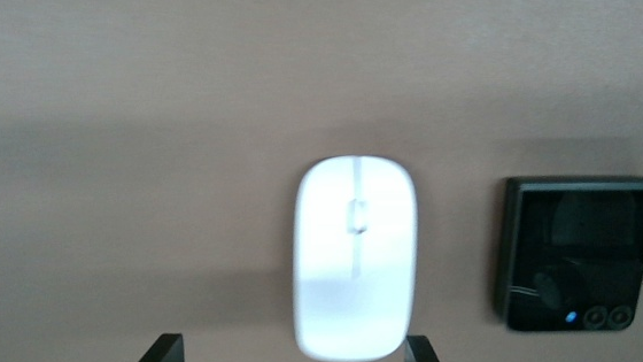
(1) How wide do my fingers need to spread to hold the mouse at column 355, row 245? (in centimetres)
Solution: About 5.7 cm
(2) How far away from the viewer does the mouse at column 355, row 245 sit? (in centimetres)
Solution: About 21.0 cm
